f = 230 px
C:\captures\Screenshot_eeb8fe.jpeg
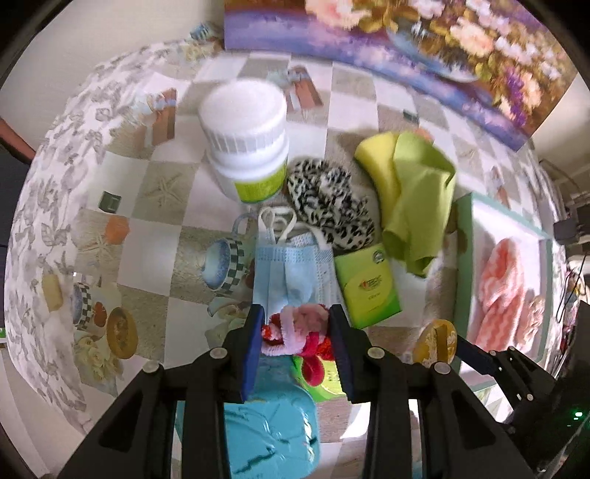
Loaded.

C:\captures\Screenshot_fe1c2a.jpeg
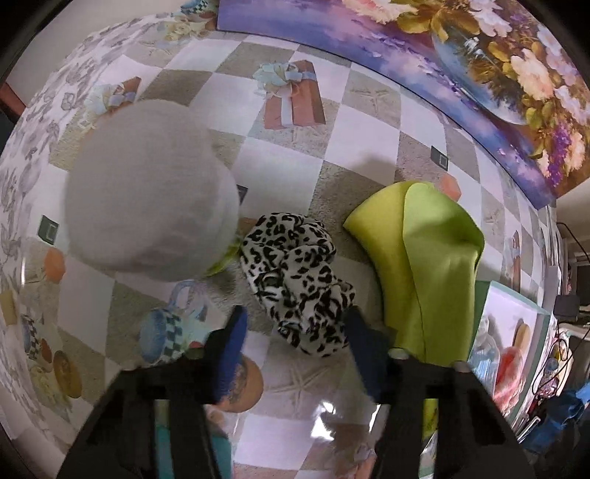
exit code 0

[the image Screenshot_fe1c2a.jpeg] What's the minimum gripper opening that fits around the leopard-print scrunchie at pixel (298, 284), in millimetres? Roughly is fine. Roughly 46 mm.
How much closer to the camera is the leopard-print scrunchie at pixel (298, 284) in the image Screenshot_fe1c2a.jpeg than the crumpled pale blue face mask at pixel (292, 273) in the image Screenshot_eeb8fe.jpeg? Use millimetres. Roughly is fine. 59 mm.
